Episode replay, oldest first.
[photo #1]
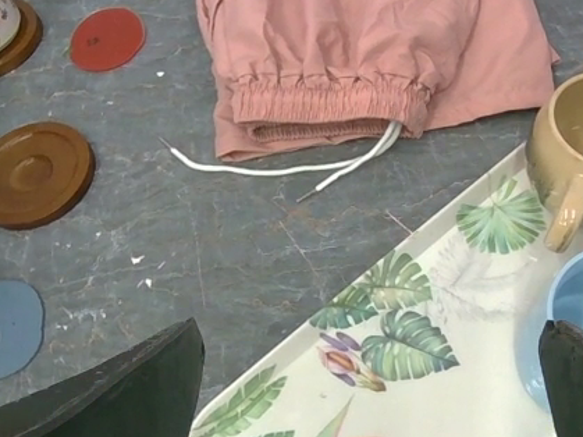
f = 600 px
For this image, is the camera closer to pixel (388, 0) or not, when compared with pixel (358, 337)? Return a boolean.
false
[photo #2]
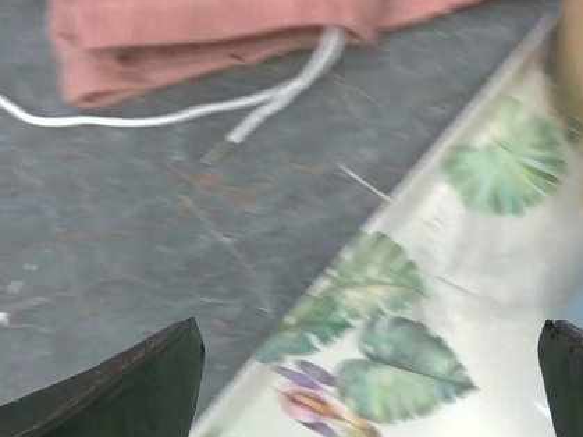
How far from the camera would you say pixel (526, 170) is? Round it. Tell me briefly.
Roughly 0.32 m from the viewpoint.
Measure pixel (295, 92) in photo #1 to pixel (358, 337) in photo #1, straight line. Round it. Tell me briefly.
~0.21 m
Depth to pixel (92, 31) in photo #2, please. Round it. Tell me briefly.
Depth: 0.33 m.
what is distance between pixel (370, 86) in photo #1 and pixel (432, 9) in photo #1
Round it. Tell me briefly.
Straight line: 0.09 m.
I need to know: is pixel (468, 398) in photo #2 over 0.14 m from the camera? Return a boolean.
true
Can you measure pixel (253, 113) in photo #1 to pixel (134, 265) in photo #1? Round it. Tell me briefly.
Approximately 0.16 m.
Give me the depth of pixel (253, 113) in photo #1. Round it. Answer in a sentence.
It's 0.51 m away.
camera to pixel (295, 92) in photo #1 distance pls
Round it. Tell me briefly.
About 0.50 m from the camera.
